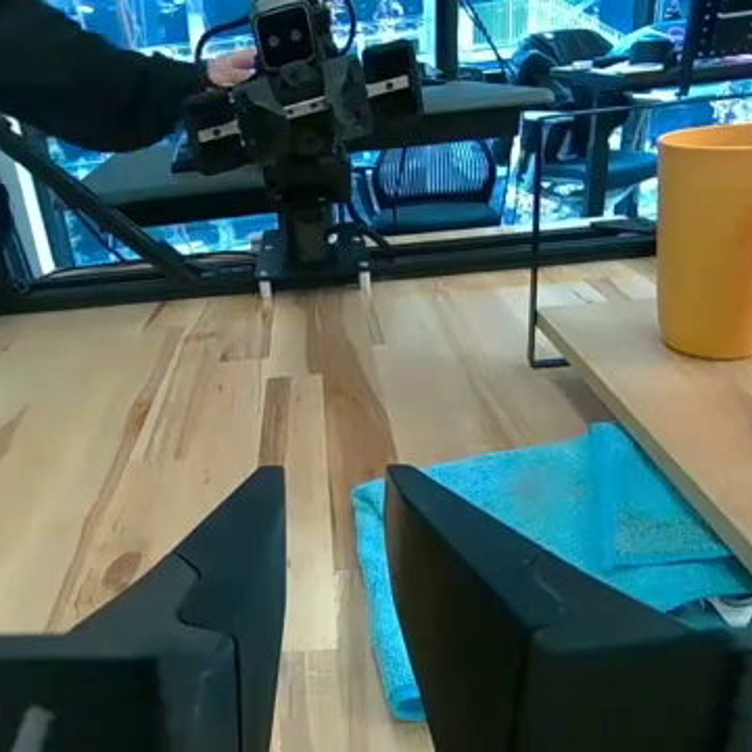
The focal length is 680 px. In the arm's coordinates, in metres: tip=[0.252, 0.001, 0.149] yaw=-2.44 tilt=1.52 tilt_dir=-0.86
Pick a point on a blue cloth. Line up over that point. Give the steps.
Blue cloth: at (537, 487)
Where the gripper would land: below the image
Gap right in the image ~ 0.110 m
Gap up in the image ~ 0.209 m
Image right, in the arm's axes = (cos(yaw), sin(yaw)) = (cos(-2.44), sin(-2.44)) = (-0.764, -0.645)
Image up, in the arm's axes = (-sin(yaw), cos(yaw)) = (0.645, -0.764)
Move = gap right * image right + gap up * image up = 0.110 * (-0.764, -0.645) + 0.209 * (0.645, -0.764) = (0.051, -0.231) m
New position = tip + move = (0.252, 0.001) + (0.051, -0.231) = (0.303, -0.230) m
Distance to move = sqrt(0.051**2 + (-0.231)**2) = 0.237 m
Lined up to begin with (within 0.02 m)? 0.237 >= 0.02, so no
